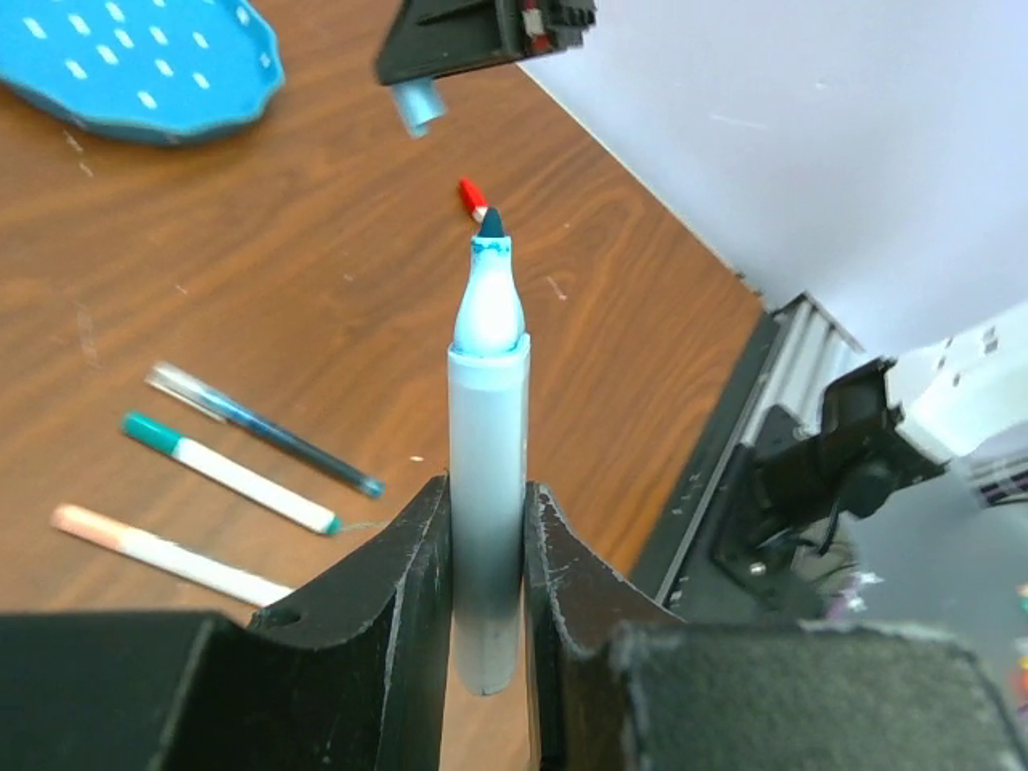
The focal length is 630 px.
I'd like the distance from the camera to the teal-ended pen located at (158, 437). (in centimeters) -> The camera is 32.1cm from the teal-ended pen located at (158, 437).
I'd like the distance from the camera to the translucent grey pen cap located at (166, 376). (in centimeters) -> The camera is 34.0cm from the translucent grey pen cap located at (166, 376).
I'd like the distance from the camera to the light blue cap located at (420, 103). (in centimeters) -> The camera is 33.1cm from the light blue cap located at (420, 103).
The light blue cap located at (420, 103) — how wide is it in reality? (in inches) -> My estimate is 0.9in.
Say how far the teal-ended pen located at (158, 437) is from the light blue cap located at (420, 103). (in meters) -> Approximately 0.222m.
